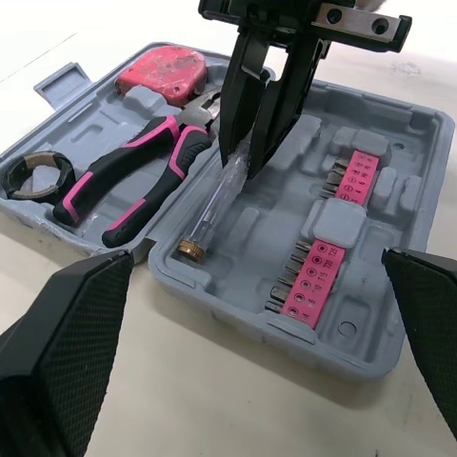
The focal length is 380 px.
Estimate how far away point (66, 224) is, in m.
0.21
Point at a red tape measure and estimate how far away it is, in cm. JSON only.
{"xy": [161, 70], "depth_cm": 27.9}
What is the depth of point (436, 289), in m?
0.08
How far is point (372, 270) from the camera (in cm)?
18.7
